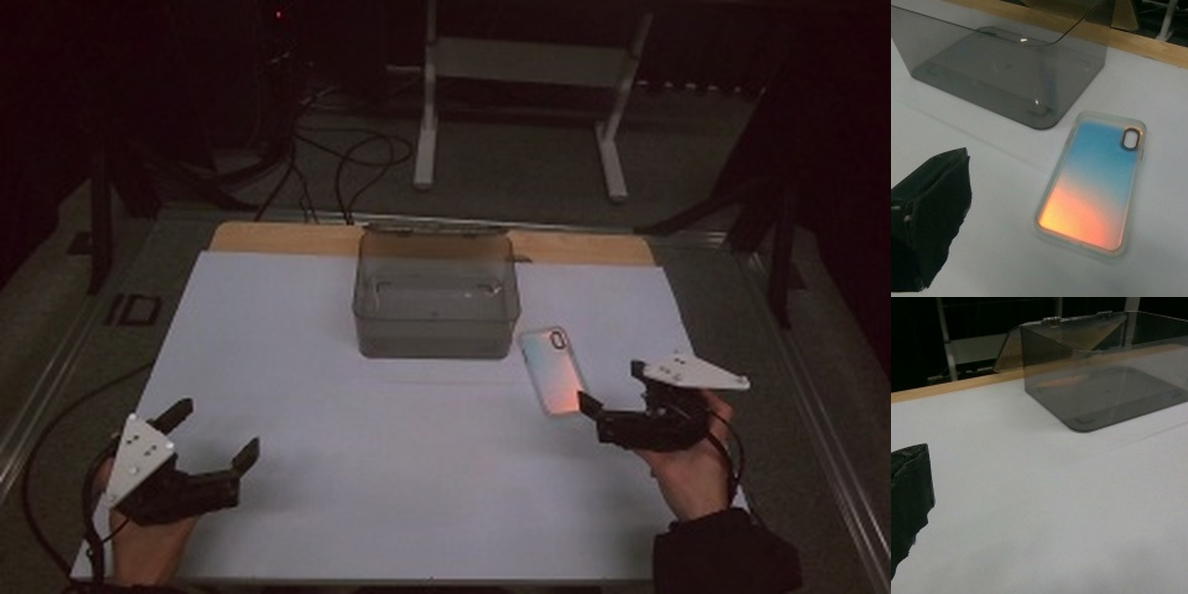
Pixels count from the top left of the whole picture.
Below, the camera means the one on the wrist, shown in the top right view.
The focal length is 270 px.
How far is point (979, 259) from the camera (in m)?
0.204
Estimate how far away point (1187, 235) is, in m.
0.215
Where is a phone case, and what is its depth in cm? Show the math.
Location: (1094, 182)
Edges: (1052, 173), (1132, 189)
Size in the image = sqrt((1132 - 1052)**2 + (189 - 173)**2) = 82 px
True size ~ 7.4 cm
Depth = focal length * true size / size in the image = 270 * 7.4 / 82 = 24.4 cm
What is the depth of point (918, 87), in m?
0.342
